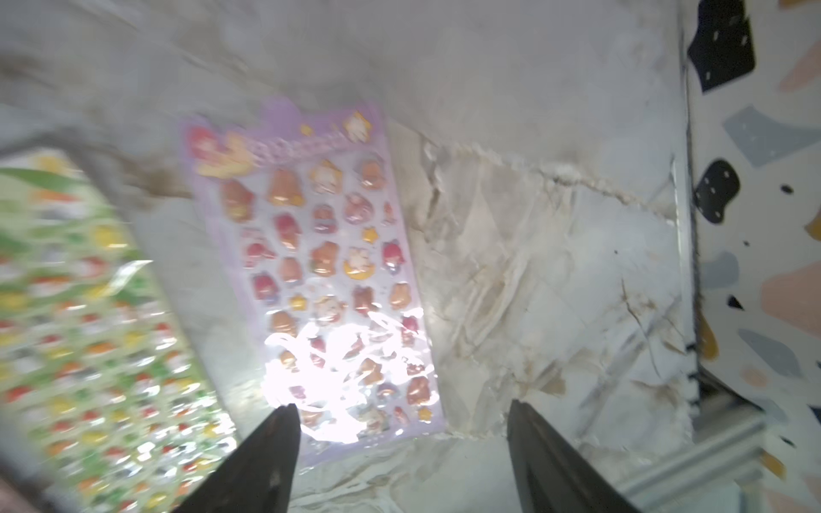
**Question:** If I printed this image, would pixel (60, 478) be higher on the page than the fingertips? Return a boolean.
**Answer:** False

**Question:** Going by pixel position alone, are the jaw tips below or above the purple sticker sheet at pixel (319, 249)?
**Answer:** Below

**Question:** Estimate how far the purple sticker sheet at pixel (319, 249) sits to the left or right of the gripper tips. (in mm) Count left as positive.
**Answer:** +47

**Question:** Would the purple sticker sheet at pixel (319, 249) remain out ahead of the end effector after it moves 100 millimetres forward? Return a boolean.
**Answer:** False

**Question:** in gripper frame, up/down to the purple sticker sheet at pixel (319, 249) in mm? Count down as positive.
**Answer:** -22

